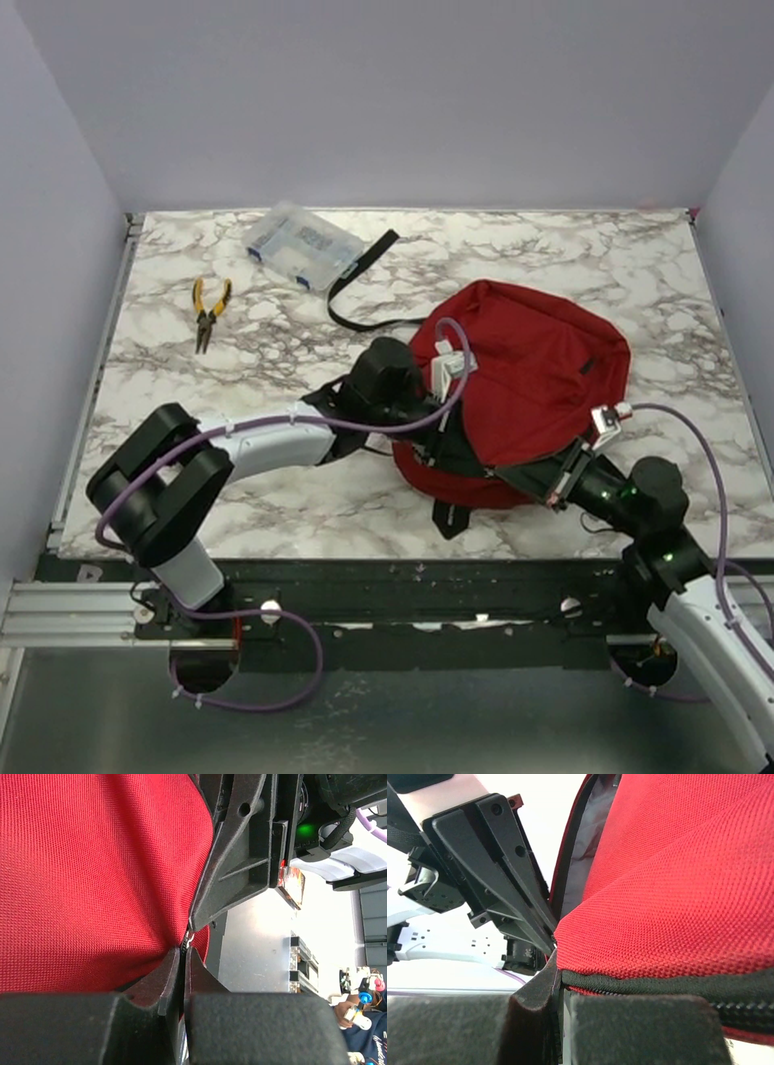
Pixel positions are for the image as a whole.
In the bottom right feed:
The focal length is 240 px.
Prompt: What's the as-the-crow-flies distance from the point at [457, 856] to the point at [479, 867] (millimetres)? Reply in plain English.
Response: It's about 15 mm.

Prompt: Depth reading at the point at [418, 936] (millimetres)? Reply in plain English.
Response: Estimated at 445 mm.

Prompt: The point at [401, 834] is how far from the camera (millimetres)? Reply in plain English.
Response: 211 mm from the camera.

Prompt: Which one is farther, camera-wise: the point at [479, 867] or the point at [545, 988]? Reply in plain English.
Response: The point at [479, 867] is the farther one.

